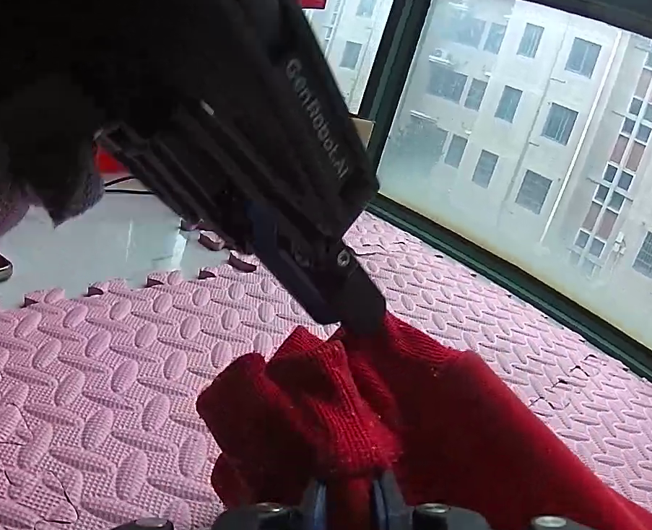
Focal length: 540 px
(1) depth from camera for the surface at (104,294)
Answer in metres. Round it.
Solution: ~0.39 metres
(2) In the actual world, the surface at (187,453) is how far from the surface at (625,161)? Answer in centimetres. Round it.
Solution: ~63 centimetres
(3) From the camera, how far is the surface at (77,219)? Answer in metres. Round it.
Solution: ~0.53 metres
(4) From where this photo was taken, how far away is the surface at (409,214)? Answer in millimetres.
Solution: ~840 millimetres
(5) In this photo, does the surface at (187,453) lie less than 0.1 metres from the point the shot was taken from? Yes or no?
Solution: no
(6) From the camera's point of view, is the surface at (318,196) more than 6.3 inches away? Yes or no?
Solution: no
